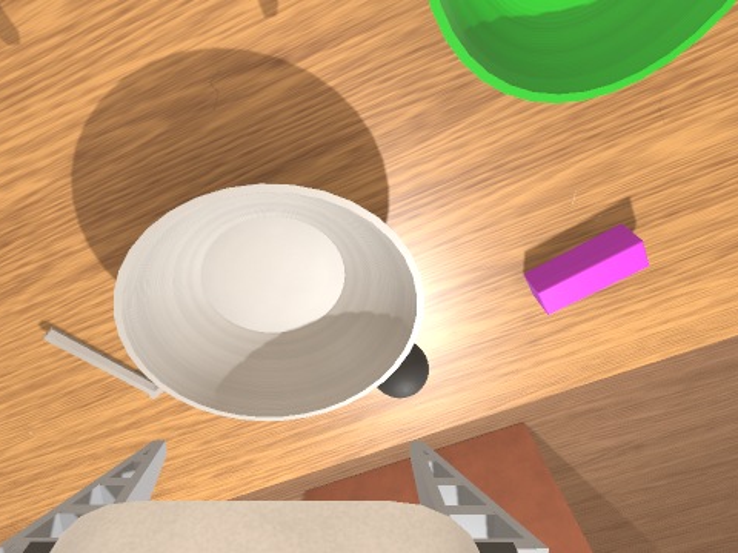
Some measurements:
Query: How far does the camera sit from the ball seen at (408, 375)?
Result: 23.3 cm
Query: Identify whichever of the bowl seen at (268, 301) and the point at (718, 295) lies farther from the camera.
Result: the point at (718, 295)
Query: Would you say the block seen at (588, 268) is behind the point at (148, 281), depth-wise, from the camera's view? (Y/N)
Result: Y
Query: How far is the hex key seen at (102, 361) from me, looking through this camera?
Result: 22.5 cm
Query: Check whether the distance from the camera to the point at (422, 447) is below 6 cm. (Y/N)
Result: N
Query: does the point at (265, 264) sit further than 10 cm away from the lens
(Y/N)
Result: Y
